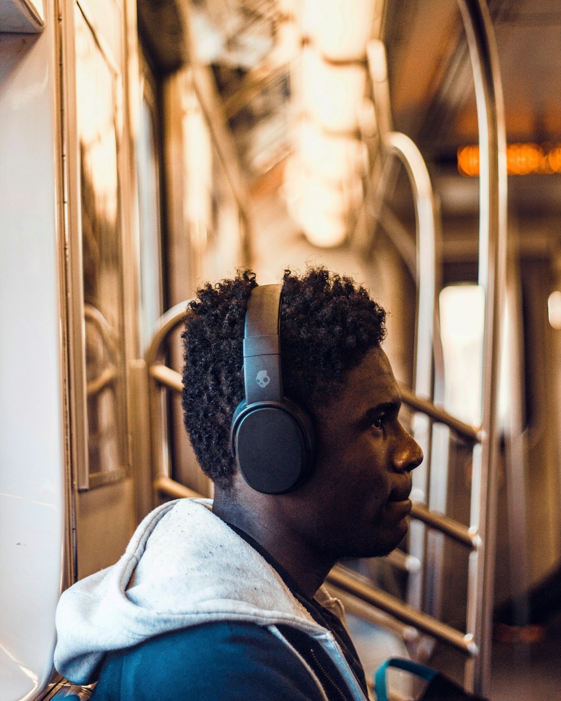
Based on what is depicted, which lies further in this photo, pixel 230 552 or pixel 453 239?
pixel 453 239

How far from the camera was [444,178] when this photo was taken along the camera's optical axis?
16.9 ft

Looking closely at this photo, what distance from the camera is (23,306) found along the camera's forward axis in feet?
3.63

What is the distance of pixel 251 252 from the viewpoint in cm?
683

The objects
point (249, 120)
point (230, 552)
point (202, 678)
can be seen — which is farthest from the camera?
point (249, 120)

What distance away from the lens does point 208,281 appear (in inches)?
39.1

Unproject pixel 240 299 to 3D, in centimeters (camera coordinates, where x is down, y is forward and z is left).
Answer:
(-7, 91, 6)

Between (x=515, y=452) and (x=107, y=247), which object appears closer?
(x=107, y=247)

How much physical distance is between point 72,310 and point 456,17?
2596 millimetres

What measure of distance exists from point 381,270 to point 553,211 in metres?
1.81

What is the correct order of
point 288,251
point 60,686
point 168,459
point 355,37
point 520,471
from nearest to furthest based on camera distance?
point 60,686
point 168,459
point 355,37
point 520,471
point 288,251

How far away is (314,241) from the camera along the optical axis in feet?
23.1

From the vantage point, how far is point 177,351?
2859mm

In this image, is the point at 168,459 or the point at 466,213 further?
the point at 466,213

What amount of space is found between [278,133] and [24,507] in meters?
3.87

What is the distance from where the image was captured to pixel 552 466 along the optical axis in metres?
5.57

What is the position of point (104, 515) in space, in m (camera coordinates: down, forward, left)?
(0.33, 1.31, 0.36)

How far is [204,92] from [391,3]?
1.04 metres

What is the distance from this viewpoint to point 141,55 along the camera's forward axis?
8.87ft

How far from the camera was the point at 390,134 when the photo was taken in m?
3.00

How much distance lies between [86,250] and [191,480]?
1697 millimetres

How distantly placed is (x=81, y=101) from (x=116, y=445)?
2.32 ft

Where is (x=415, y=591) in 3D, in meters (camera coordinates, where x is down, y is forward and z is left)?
(1.01, 2.71, -0.56)
